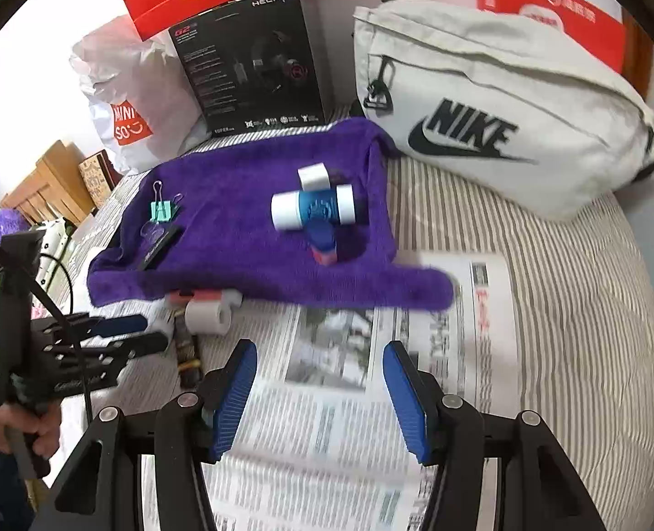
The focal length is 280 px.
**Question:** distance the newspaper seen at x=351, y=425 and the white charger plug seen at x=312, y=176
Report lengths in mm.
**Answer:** 233

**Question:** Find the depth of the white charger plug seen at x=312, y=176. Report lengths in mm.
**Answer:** 280

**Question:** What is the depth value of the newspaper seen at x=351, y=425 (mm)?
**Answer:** 169

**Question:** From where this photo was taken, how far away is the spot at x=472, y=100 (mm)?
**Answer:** 212

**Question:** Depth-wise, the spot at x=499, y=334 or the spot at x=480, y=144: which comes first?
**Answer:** spot at x=499, y=334

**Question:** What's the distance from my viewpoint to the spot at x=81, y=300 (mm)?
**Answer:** 280

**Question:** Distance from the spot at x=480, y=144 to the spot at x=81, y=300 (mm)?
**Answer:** 530

